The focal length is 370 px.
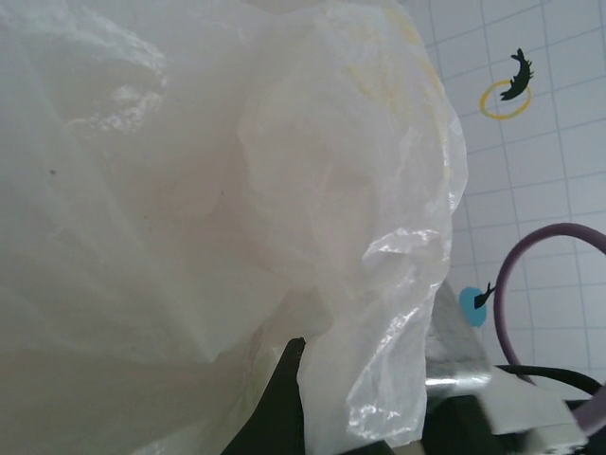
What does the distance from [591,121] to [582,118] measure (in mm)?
14

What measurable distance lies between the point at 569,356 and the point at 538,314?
94mm

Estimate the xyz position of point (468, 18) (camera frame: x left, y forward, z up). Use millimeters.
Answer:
(-296, 652, 374)

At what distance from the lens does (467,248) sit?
71.5 cm

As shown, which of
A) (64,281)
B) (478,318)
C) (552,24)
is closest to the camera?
(64,281)

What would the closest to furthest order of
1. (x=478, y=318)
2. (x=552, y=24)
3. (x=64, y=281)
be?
1. (x=64, y=281)
2. (x=552, y=24)
3. (x=478, y=318)

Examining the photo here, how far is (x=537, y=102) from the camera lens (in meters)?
0.633

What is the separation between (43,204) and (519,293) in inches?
29.71

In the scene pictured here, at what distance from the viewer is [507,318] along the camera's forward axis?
711 millimetres

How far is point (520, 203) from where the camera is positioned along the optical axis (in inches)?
26.34

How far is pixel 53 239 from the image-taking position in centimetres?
19.1

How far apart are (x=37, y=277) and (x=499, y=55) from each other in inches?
29.13

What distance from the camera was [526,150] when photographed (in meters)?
0.651

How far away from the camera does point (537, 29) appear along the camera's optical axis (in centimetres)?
61.6

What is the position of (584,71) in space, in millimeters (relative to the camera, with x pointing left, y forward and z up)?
(-463, 601, 258)

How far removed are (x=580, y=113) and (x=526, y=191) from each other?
14.9cm

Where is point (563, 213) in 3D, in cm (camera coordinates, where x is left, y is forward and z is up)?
(-46.1, 64.5, 2.7)

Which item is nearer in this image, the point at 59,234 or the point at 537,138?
the point at 59,234

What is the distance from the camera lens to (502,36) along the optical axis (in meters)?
0.637

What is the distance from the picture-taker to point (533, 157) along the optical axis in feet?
2.129

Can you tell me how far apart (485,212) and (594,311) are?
0.252 m

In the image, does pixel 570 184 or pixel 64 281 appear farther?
pixel 570 184
